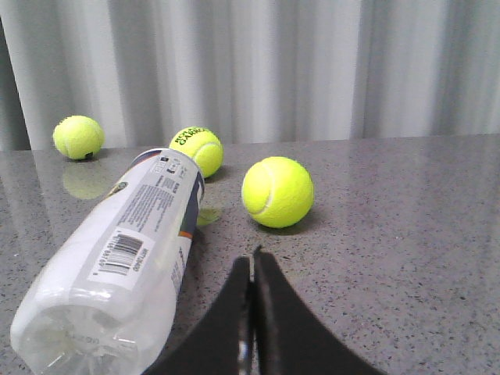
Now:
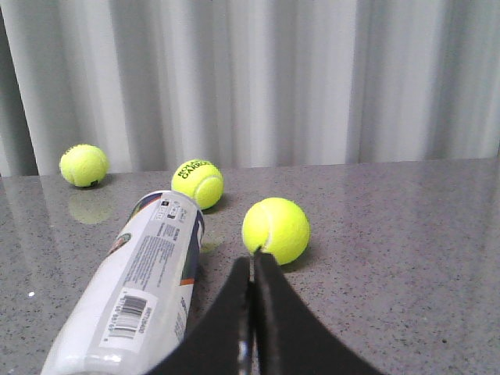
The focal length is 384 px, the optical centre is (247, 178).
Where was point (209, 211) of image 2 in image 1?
[208, 180]
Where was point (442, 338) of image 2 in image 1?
[460, 295]
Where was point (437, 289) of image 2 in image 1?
[452, 249]
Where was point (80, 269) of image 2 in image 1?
[69, 232]
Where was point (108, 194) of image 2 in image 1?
[103, 166]
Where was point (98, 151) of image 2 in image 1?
[93, 123]
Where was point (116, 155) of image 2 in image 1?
[112, 129]
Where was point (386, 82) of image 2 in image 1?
[393, 52]
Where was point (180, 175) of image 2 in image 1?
[177, 141]
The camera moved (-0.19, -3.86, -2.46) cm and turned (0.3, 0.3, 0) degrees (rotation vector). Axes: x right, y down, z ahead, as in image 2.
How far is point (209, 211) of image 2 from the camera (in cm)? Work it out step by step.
In image 1: (208, 180)
Lens distortion: small
Without the rotation = (208, 180) rotated by (-0.3, -0.3, 0) degrees = (206, 182)
Disparity in y = 182 - 211 = -29 px
Pixels from centre = 182 - 178 = 4 px
Depth = (focal length * move down - pixels from centre * move ahead) / disparity = (384 * (-3.86) - 4 * (-2.46)) / (-29) = (-1482.24 - (-9.84)) / (-29) = -1472.4 / (-29) = 50.8 cm
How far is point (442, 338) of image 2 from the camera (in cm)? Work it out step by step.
In image 1: (460, 295)
Lens distortion: small
Without the rotation = (460, 295) rotated by (-0.3, -0.3, 0) degrees = (458, 297)
Disparity in y = 297 - 338 = -41 px
Pixels from centre = 297 - 178 = 119 px
Depth = (focal length * move down - pixels from centre * move ahead) / disparity = (384 * (-3.86) - 119 * (-2.46)) / (-41) = (-1482.24 - (-292.74)) / (-41) = -1189.5 / (-41) = 29.0 cm
